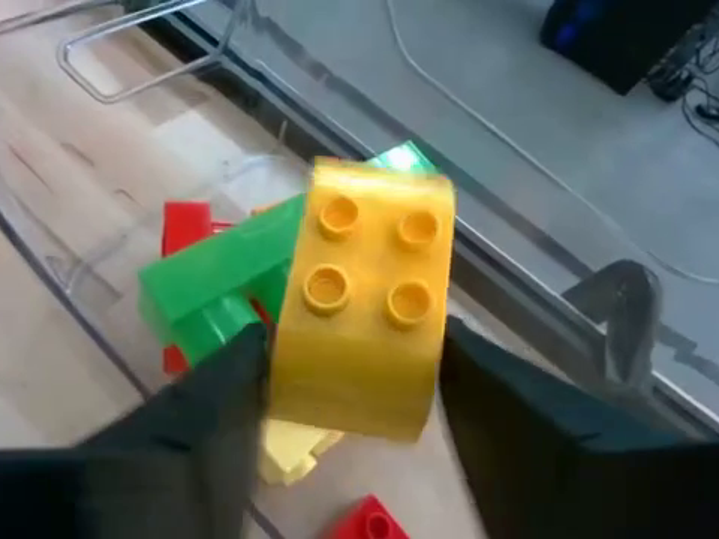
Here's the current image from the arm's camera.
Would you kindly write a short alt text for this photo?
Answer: A gripper holds a yellow toy brick above a clear container with green and red bricks.
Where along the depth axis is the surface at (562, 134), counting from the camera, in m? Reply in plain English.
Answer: The surface at (562, 134) sits about 1.992 m away.
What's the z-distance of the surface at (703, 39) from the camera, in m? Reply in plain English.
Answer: It's 2.116 m away.
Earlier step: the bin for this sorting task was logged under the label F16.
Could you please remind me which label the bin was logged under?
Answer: The bin was logged under the label F16.
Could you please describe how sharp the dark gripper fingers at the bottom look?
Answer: Blurry and out of focus.
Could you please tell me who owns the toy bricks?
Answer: Can't tell from the photo.
